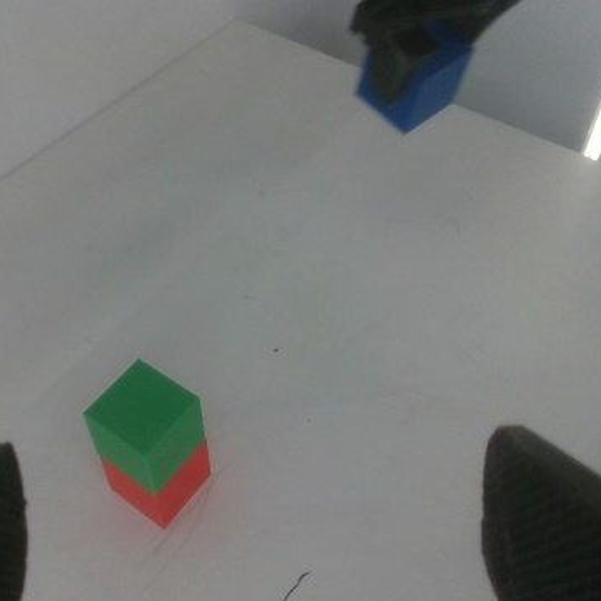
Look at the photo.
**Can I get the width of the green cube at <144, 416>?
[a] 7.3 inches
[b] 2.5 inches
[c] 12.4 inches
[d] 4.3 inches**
[b]

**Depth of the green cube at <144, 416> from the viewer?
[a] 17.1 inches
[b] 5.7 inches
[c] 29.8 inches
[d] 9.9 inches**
[a]

